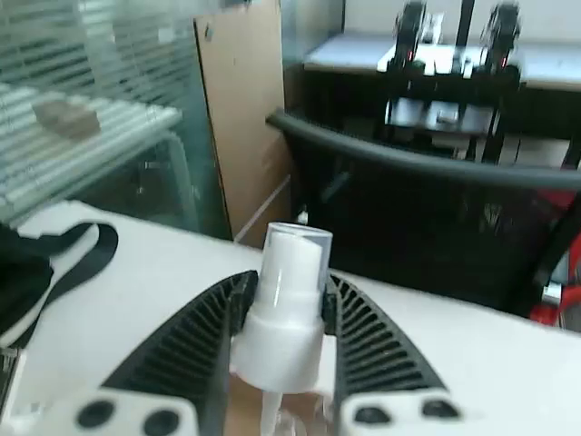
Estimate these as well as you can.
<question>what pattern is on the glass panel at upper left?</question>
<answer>It has horizontal stripes across it.</answer>
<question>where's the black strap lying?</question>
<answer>on the white table, left side</answer>
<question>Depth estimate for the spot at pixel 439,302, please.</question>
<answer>Around 22.5in.</answer>
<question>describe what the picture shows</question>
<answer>A gripper with black ribbed fingers holds a white object with a clear top over a white table, with a dark chair, a brown board and a glass partition behind.</answer>
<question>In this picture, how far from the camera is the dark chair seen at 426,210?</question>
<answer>Around 28.8in.</answer>
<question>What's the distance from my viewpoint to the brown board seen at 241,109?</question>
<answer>Around 47.0in.</answer>
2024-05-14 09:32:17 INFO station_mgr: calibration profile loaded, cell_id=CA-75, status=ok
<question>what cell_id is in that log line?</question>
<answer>The cell_id is CA-75.</answer>
